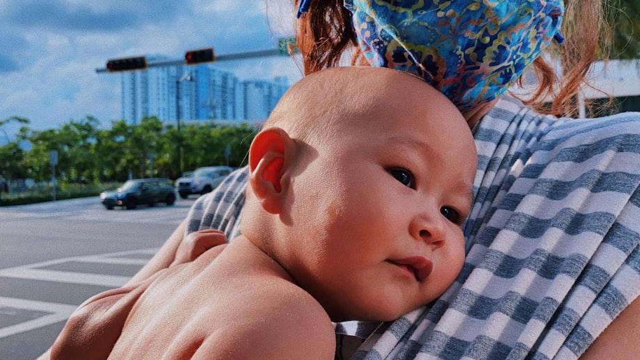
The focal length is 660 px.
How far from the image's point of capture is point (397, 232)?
1069 millimetres

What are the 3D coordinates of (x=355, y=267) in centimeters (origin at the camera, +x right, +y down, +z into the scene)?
(6, 14, 107)

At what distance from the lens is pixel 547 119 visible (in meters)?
1.51

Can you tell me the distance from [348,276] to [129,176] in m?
42.5

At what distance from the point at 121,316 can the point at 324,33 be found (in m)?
0.82

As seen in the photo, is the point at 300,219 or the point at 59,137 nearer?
the point at 300,219

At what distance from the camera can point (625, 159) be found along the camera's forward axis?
1170mm

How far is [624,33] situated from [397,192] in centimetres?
1405

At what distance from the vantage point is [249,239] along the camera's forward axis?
123 cm

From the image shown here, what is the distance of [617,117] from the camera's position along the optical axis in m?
1.28

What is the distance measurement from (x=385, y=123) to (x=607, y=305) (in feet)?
1.49

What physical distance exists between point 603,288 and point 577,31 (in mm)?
751

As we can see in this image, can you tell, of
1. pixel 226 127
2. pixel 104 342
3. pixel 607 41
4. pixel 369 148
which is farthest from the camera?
pixel 226 127

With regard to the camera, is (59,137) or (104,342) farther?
(59,137)

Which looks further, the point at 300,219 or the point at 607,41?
the point at 607,41

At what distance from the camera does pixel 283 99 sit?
4.27 feet

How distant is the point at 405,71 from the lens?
1241mm

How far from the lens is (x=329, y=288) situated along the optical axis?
43.2 inches

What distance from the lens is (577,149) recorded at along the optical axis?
49.2 inches

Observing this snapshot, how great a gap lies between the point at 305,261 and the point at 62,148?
37.3 m

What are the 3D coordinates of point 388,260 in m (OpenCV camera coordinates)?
(0.11, 0.13, 1.09)

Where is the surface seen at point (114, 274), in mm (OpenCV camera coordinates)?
(-2756, 1275, 8824)

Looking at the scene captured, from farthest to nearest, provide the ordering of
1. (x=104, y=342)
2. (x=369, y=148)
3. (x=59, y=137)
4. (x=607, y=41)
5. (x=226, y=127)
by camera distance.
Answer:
(x=226, y=127) > (x=59, y=137) > (x=607, y=41) > (x=104, y=342) > (x=369, y=148)
